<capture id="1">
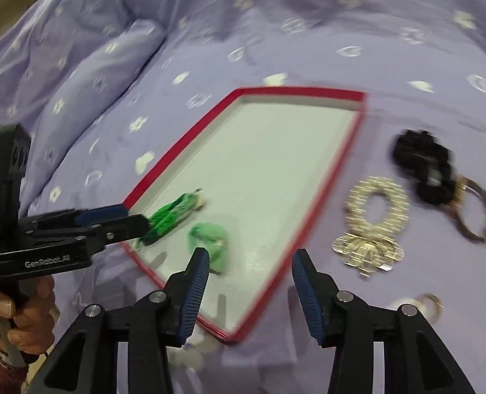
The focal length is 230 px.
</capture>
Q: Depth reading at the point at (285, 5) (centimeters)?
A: 34.9
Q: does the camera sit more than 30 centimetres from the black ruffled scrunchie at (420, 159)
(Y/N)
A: N
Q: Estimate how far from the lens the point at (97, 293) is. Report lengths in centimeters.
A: 18.3
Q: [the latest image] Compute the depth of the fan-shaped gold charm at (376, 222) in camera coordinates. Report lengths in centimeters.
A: 16.5
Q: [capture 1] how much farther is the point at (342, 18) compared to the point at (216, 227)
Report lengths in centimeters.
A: 10.6
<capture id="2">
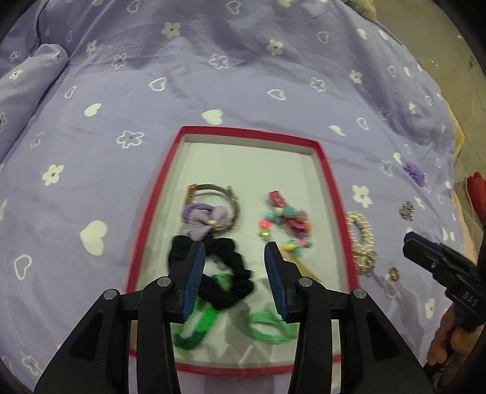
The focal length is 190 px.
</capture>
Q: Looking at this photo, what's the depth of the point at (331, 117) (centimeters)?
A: 34.0
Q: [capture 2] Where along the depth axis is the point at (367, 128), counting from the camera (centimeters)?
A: 36.6
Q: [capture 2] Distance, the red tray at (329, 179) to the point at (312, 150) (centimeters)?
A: 6.9
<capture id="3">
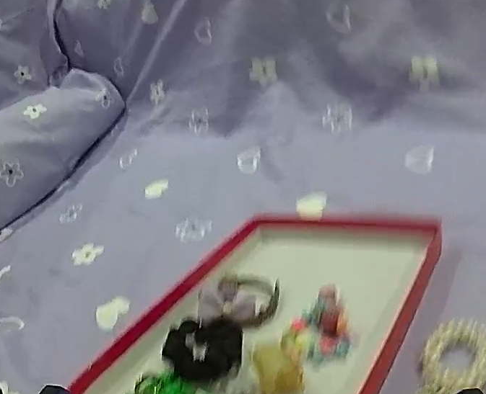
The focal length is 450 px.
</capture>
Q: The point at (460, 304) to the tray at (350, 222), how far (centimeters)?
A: 15.1
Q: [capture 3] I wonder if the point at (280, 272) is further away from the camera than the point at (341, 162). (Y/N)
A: N
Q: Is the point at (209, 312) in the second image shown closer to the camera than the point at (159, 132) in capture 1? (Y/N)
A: Y
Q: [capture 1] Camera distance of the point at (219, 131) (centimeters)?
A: 32.6
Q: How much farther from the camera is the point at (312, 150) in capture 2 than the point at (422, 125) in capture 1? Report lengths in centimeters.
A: 7.8
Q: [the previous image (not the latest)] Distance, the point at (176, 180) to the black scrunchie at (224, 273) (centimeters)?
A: 13.0
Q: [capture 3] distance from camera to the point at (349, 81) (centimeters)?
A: 60.9
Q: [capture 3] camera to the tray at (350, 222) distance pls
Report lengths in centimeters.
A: 43.9
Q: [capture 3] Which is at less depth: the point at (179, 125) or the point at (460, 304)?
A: point at (460, 304)
